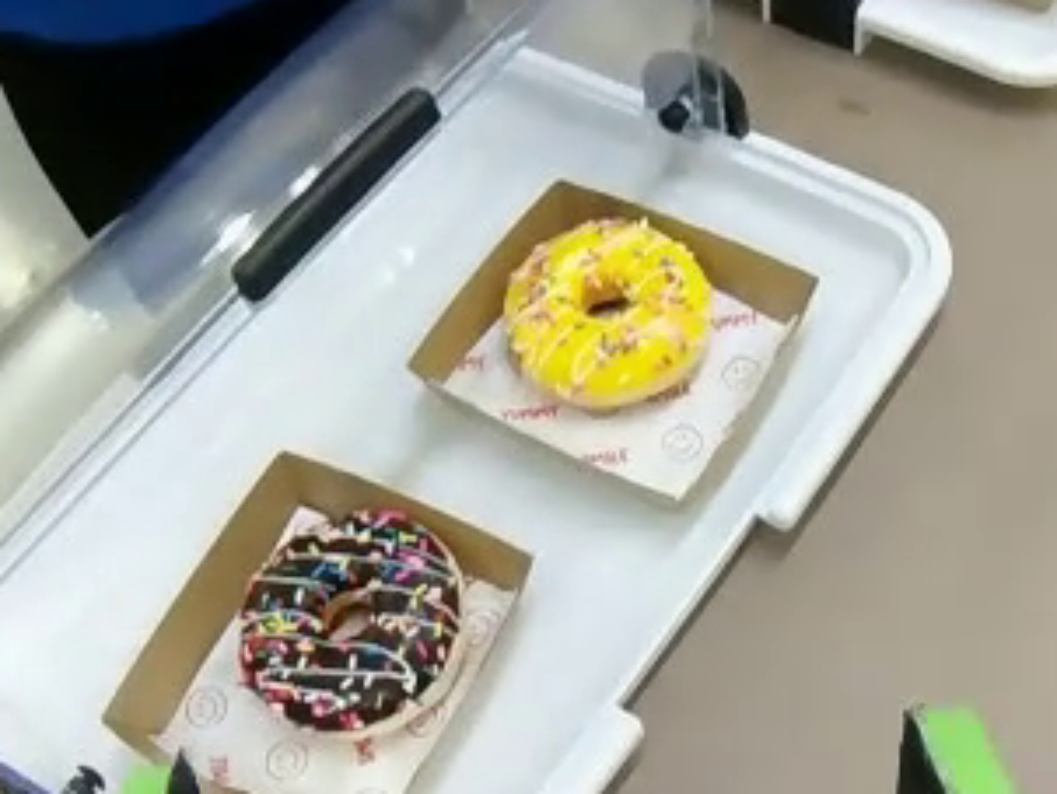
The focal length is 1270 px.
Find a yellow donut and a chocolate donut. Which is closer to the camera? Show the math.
Yellow donut: at (603, 316), depth: about 58.4 cm
Chocolate donut: at (348, 620), depth: about 49.6 cm
Comparison: 49.6 < 58.4
Closer: chocolate donut
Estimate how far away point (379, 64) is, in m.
0.44
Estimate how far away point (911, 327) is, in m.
0.54
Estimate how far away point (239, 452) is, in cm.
58.3
